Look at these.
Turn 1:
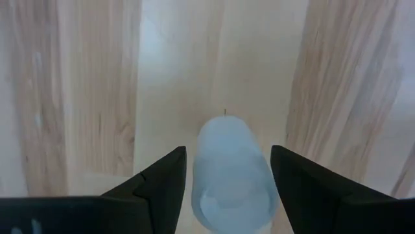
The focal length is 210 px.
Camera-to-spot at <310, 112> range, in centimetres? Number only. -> 13.1
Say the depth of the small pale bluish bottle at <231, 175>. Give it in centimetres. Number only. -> 8.6
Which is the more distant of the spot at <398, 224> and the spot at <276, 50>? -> spot at <276, 50>
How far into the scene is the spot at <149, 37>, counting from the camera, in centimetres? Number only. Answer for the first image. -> 11.6
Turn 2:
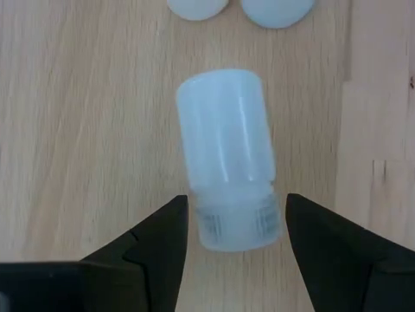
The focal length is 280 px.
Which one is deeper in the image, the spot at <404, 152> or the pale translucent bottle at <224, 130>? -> spot at <404, 152>
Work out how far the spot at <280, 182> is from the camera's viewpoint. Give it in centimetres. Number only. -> 11.8
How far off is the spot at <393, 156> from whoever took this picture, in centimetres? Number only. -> 24.3
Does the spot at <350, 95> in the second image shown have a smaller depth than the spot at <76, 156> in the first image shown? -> no
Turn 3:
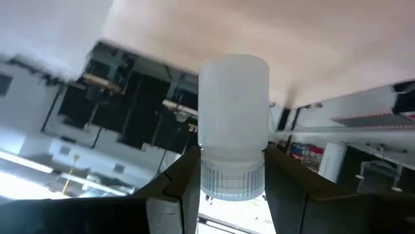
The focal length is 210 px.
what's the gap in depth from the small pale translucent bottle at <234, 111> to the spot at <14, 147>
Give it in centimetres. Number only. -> 279.7
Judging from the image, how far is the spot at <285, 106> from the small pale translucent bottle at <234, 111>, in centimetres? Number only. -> 18.2
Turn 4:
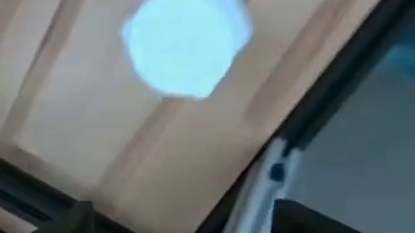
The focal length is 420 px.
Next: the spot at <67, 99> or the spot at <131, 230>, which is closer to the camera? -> spot at <67, 99>
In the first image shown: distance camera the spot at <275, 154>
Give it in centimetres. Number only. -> 10.1
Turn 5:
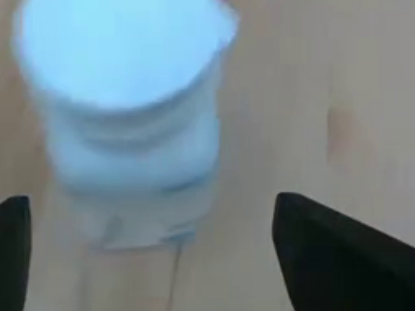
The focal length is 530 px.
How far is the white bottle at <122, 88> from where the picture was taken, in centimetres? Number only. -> 8.9
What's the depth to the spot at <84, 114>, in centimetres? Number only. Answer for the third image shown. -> 298.6
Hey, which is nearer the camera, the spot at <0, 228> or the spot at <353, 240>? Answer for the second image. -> spot at <353, 240>
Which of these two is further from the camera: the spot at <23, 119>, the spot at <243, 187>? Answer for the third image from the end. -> spot at <23, 119>
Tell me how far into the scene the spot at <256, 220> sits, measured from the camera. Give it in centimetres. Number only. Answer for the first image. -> 8.4
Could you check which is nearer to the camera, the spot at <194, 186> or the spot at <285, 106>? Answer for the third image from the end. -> spot at <194, 186>
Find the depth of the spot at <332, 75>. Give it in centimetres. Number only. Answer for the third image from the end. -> 14.3
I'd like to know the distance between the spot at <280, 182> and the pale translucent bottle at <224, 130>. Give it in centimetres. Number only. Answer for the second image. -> 3.4
